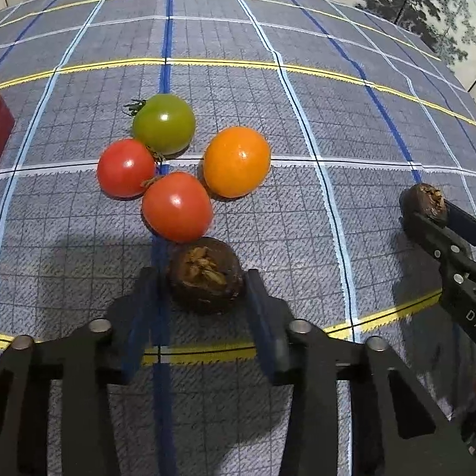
To approach the orange tomato located at x=237, y=161 from the side away from the green tomato located at x=164, y=123, do I come in from the left or right, in the camera view?
Options: left | right
right
After rotating the image 360 degrees, does the green tomato located at x=164, y=123 appear to the left of the orange tomato located at x=237, y=161?
Options: no | yes
yes
